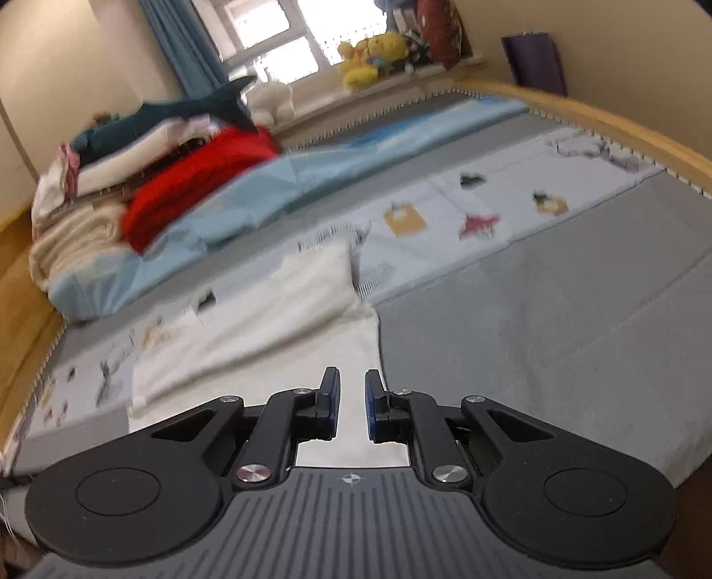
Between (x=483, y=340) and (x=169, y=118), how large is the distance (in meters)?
1.18

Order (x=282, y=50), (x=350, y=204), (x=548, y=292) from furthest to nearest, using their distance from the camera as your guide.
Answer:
(x=282, y=50) → (x=350, y=204) → (x=548, y=292)

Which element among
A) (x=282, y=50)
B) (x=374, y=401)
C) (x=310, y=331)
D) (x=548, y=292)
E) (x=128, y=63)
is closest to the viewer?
(x=374, y=401)

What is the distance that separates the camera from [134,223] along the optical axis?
0.89m

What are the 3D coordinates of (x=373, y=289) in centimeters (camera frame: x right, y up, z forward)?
(2.9, 1.5, 49.1)

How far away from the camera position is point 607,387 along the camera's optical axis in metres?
0.24

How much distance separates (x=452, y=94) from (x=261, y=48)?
4.418 feet

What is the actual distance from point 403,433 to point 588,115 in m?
0.86

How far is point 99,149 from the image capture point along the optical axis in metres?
0.90

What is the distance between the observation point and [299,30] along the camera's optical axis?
1.63 m

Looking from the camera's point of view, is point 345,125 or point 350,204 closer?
point 350,204

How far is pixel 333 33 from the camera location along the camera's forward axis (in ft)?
5.50

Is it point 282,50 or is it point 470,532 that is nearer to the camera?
point 470,532

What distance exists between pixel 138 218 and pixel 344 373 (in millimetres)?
903

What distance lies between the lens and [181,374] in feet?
1.69

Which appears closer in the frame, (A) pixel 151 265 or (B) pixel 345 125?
(A) pixel 151 265

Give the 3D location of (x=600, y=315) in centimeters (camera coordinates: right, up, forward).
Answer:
(27.5, -1.8, 29.8)

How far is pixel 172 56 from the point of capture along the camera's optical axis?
1359 mm

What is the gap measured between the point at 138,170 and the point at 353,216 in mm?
811

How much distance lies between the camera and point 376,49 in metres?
1.17

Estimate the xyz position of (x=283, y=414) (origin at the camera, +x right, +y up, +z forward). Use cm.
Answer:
(-1.8, -3.0, 8.2)

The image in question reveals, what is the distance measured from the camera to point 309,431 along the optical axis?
9.1cm

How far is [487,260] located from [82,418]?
0.91 metres
